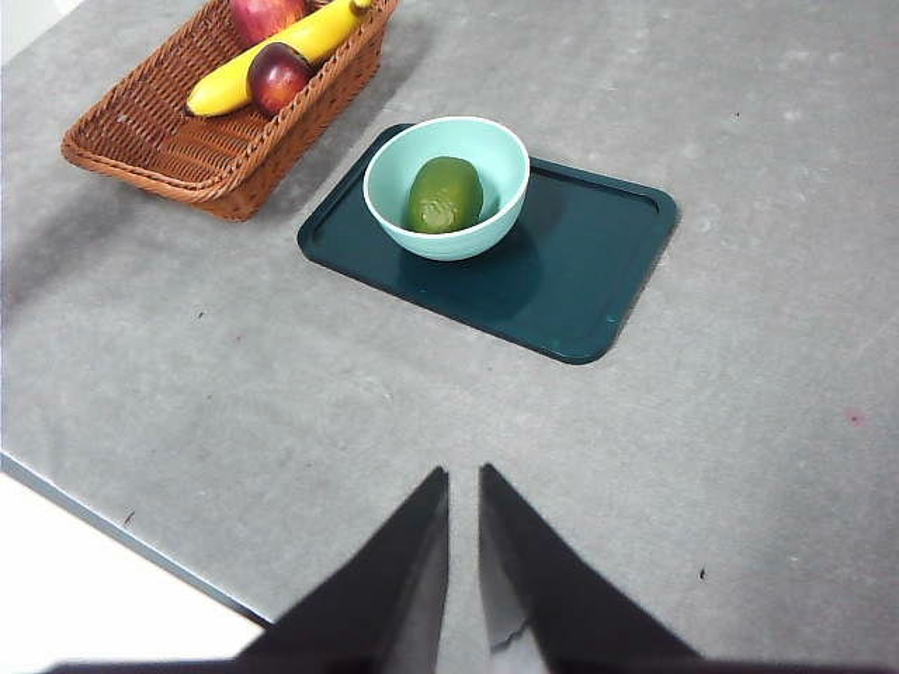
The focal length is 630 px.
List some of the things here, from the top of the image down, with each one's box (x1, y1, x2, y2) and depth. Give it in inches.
- brown wicker basket: [62, 0, 399, 220], 22.9 in
- yellow banana: [187, 0, 372, 117], 22.4 in
- red apple: [247, 42, 315, 117], 21.2 in
- light turquoise bowl: [362, 117, 530, 261], 18.4 in
- dark green tray: [298, 125, 676, 364], 18.3 in
- green avocado: [406, 156, 483, 234], 17.7 in

